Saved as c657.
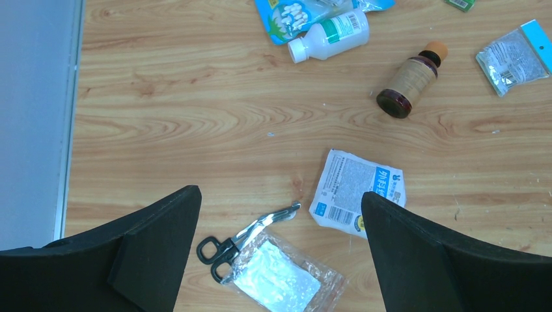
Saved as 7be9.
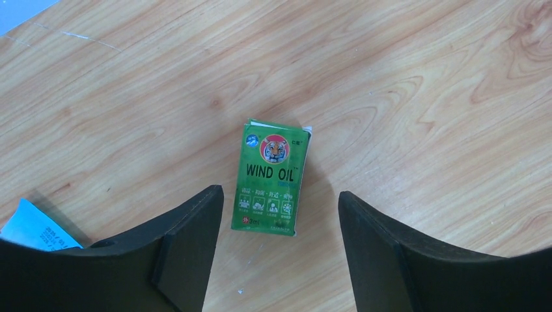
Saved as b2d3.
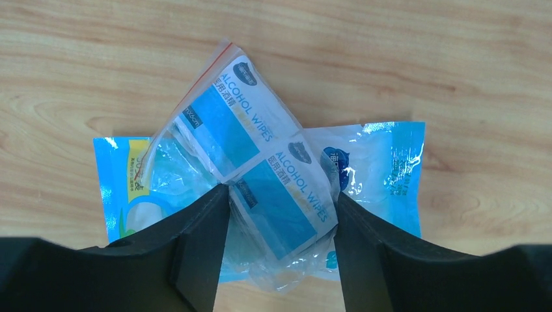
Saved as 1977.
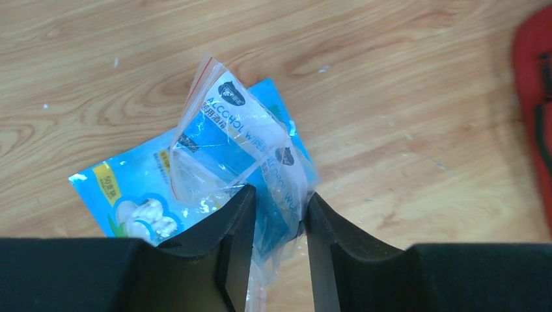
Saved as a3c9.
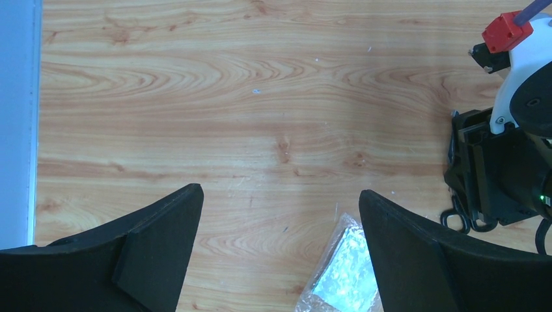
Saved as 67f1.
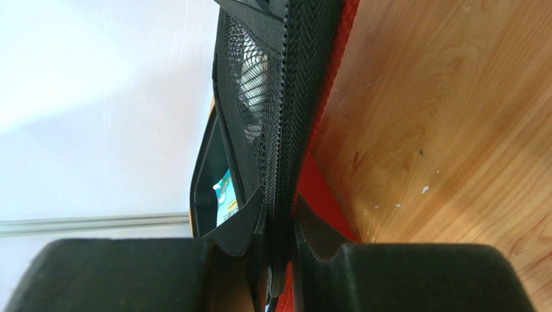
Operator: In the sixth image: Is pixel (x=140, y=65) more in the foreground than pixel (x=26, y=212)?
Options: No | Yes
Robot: Yes
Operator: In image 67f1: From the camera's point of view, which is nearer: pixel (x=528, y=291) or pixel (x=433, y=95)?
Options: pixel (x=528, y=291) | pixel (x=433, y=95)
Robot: pixel (x=528, y=291)
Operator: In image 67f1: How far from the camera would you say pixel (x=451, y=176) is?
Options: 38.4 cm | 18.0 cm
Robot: 18.0 cm
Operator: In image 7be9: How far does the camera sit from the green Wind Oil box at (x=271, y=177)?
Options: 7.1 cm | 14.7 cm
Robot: 14.7 cm
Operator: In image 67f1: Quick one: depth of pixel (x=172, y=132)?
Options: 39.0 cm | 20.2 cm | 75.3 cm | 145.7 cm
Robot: 75.3 cm
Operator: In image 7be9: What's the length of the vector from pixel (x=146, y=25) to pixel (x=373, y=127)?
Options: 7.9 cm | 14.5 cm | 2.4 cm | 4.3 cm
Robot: 14.5 cm
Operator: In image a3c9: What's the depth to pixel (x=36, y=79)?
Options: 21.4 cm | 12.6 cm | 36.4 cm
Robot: 36.4 cm
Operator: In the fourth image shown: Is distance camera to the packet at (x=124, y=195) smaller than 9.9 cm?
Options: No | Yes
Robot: No
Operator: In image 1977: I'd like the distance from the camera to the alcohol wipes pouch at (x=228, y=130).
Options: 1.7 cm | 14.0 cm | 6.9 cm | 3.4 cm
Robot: 14.0 cm
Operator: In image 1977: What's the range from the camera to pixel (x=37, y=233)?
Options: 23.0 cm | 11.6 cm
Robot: 23.0 cm
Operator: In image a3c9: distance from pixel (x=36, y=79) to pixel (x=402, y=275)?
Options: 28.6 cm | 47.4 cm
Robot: 47.4 cm
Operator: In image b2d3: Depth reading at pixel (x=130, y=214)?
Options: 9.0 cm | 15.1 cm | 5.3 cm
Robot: 15.1 cm
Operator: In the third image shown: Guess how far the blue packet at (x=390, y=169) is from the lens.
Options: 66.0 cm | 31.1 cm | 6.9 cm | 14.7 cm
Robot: 14.7 cm
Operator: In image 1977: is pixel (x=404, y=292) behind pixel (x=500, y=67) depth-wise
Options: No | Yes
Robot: No
